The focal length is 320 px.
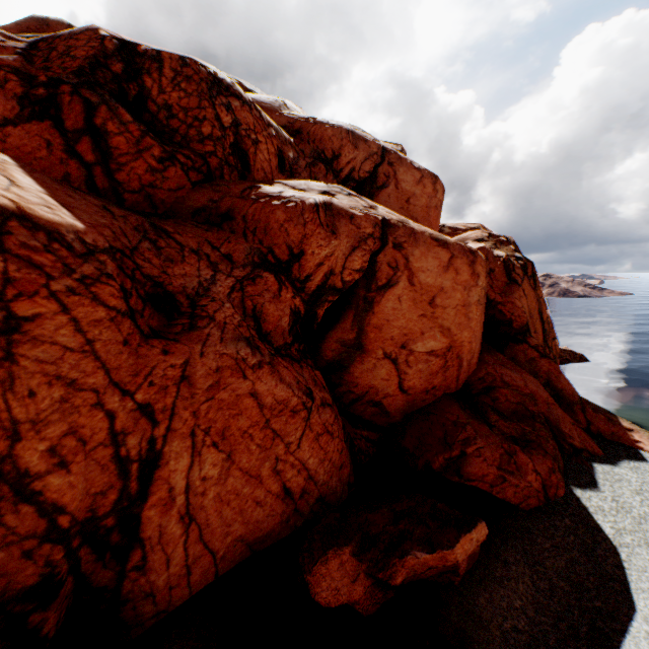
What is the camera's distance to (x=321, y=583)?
28.2ft

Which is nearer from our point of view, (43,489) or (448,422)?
(43,489)

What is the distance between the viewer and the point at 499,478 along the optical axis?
1392 centimetres

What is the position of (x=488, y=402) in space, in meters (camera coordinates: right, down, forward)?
(9.09, 4.31, 18.02)

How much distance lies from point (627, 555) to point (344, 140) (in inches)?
1135

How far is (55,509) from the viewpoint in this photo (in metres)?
7.05

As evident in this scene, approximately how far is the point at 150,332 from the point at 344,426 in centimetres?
876

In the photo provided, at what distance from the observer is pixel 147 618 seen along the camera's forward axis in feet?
28.3

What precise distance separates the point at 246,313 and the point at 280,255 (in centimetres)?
311

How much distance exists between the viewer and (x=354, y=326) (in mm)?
16703

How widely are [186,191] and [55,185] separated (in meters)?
6.58

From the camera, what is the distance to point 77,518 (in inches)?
295

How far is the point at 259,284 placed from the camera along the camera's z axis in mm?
13500

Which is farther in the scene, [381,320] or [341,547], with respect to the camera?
[381,320]

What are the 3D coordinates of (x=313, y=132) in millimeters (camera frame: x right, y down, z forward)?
(-849, -15323, 25875)

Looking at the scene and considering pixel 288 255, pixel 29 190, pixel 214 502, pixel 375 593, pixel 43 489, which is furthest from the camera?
pixel 288 255

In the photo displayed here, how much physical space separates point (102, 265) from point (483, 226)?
55.9m

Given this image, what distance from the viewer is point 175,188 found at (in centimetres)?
1476

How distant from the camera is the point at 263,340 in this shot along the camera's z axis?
502 inches

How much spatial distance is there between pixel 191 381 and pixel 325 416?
5.32m

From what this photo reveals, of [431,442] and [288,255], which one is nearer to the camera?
[288,255]

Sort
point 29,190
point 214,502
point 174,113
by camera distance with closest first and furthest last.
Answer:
1. point 29,190
2. point 214,502
3. point 174,113

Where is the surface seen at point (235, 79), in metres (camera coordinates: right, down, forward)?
(-8.33, -22.98, 30.45)
